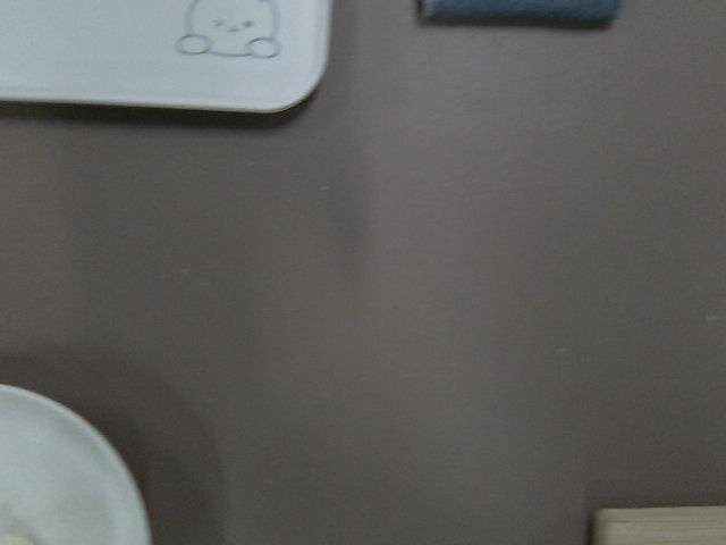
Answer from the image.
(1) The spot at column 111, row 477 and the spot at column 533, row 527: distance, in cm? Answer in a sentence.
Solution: The direct distance between the spot at column 111, row 477 and the spot at column 533, row 527 works out to 25.3 cm.
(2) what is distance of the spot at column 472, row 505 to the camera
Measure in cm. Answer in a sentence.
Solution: The spot at column 472, row 505 appears at a camera distance of 32.0 cm.
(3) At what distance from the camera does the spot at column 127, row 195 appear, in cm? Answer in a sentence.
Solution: The picture puts the spot at column 127, row 195 at a depth of 31.7 cm.
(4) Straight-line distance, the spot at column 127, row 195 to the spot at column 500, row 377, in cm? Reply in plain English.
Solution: Straight-line distance, the spot at column 127, row 195 to the spot at column 500, row 377: 25.3 cm.
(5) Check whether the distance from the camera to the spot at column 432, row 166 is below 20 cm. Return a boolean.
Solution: false
